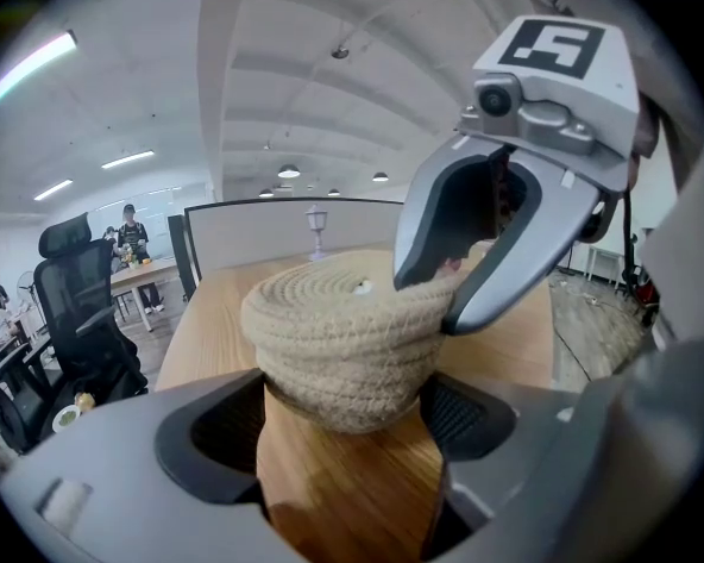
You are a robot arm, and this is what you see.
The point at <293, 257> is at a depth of 709 mm.
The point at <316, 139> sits 4531 mm from the camera.
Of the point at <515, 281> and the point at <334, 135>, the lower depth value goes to the point at <515, 281>.
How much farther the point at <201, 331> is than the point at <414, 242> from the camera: 95 mm.
